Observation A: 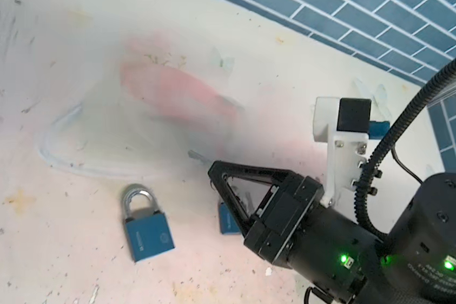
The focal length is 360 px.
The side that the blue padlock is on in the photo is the left.
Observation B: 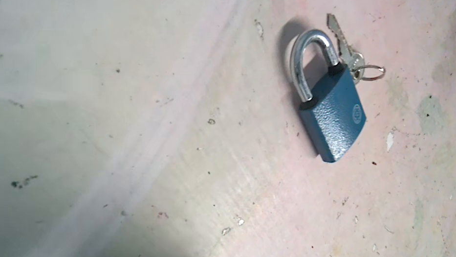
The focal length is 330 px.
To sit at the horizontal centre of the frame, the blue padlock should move left.
